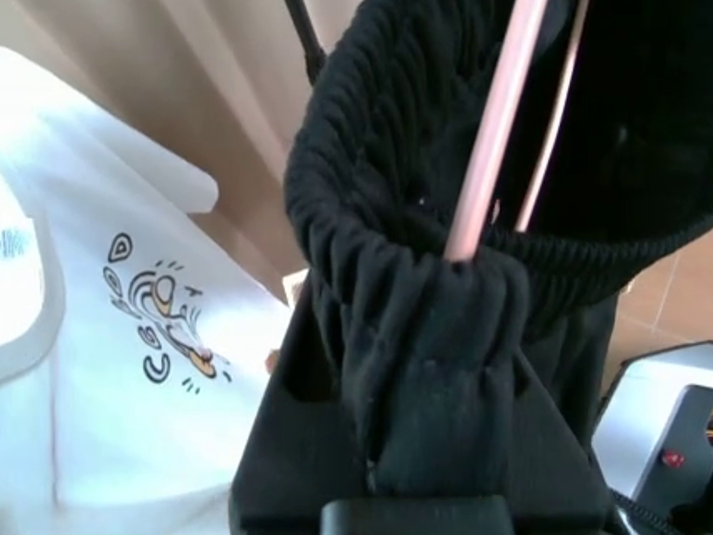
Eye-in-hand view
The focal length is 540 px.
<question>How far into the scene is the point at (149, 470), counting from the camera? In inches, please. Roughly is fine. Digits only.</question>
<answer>18</answer>
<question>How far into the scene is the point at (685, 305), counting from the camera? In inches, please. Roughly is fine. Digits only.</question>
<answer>52</answer>
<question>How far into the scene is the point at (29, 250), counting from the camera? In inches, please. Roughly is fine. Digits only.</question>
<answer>15</answer>
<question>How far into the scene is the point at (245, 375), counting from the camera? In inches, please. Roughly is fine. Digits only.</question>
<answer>28</answer>
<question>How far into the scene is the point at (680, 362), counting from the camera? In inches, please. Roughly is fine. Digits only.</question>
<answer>40</answer>
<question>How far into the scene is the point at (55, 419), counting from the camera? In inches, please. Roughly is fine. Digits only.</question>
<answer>15</answer>
